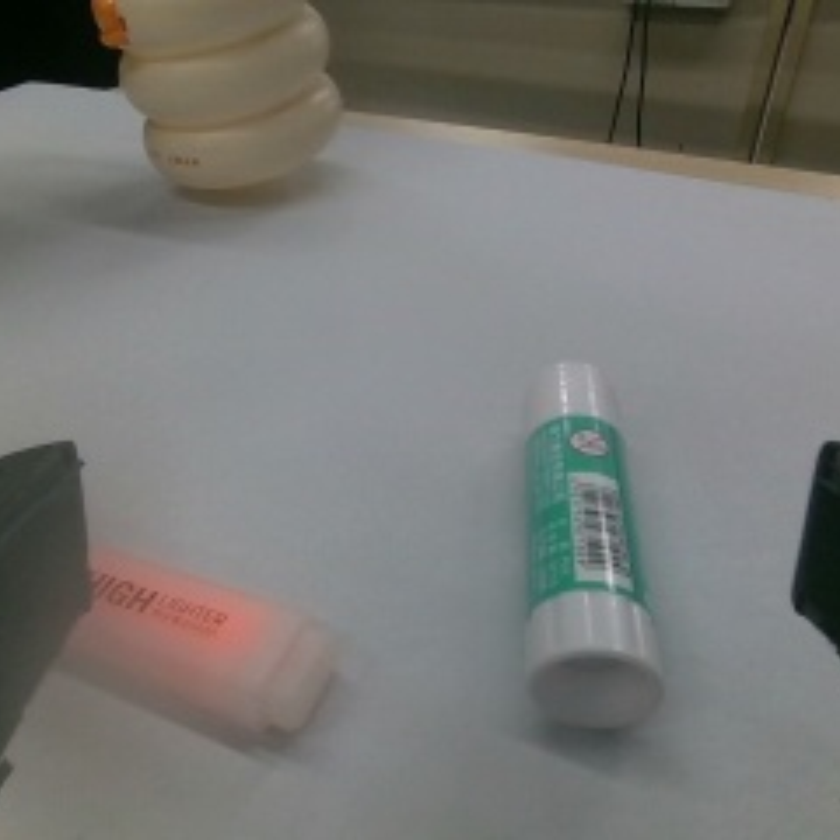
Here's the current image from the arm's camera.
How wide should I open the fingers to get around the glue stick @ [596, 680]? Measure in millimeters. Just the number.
21
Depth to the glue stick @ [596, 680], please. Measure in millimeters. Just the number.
139
